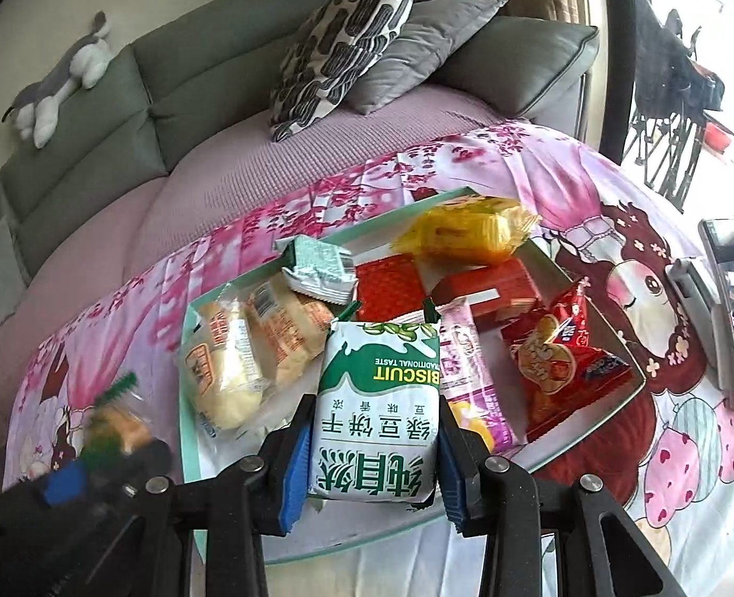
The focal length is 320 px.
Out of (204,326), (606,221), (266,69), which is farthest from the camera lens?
(266,69)

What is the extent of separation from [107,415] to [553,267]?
0.928ft

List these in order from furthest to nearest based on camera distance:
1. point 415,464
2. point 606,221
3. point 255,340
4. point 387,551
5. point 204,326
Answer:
point 606,221, point 255,340, point 204,326, point 387,551, point 415,464

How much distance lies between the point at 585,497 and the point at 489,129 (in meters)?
0.475

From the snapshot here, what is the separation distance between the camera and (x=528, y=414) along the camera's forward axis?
164 millimetres

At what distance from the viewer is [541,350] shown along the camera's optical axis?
0.146m

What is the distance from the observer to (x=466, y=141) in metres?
0.379

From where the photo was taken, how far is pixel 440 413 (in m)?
0.098

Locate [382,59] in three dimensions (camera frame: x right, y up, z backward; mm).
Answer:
(26, 417, -450)

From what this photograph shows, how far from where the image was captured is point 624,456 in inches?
5.22

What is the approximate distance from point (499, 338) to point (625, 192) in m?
0.265

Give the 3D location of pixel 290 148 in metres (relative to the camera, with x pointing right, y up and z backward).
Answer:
(-0.123, 0.242, -0.473)

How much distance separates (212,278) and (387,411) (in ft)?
0.970

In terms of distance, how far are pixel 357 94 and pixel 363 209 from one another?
30.1cm

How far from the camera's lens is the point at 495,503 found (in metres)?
0.061

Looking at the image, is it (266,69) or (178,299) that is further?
(266,69)

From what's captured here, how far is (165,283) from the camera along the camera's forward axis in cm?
35.1

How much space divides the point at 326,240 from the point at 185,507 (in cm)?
23.8

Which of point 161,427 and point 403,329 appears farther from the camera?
point 161,427

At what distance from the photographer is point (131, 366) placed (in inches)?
10.97

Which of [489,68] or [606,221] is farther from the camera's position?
[489,68]

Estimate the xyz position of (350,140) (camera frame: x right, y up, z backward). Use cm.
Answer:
(-2.5, 24.0, -44.9)

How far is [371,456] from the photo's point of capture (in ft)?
0.288
